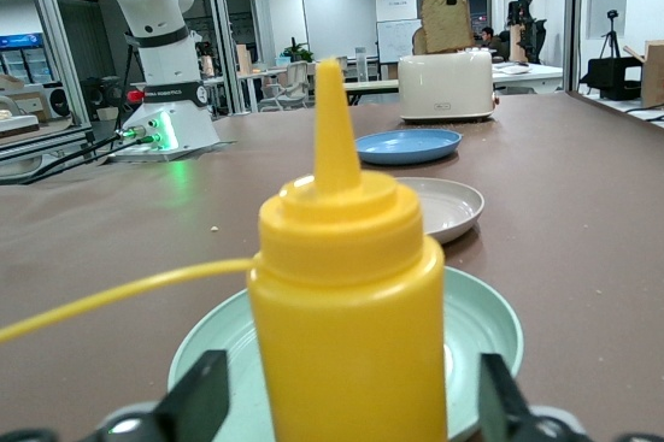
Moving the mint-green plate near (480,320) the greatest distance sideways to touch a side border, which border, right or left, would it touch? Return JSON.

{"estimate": "left"}

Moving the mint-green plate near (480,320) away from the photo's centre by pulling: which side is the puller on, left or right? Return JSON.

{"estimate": "right"}

